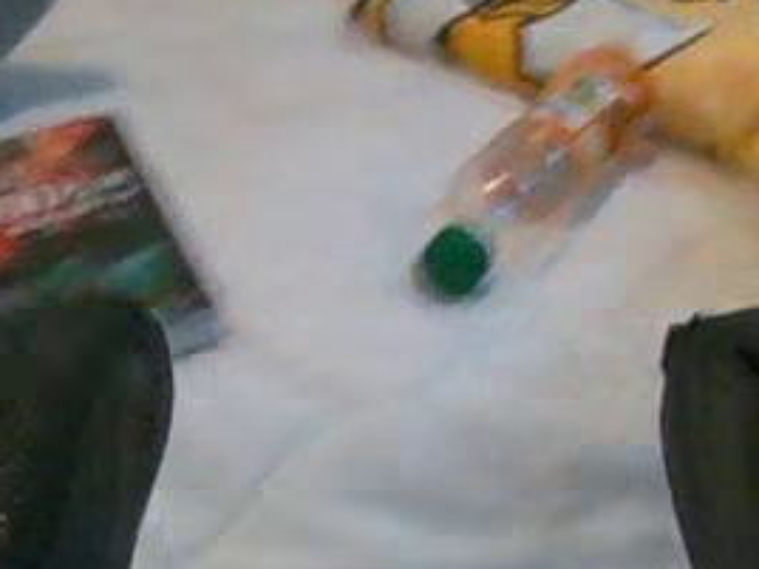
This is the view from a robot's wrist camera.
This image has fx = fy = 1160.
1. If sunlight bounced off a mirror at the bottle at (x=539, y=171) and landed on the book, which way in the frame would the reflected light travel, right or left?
Left
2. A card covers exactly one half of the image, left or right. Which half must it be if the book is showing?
Right
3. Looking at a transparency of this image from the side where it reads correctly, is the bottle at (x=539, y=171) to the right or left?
Right
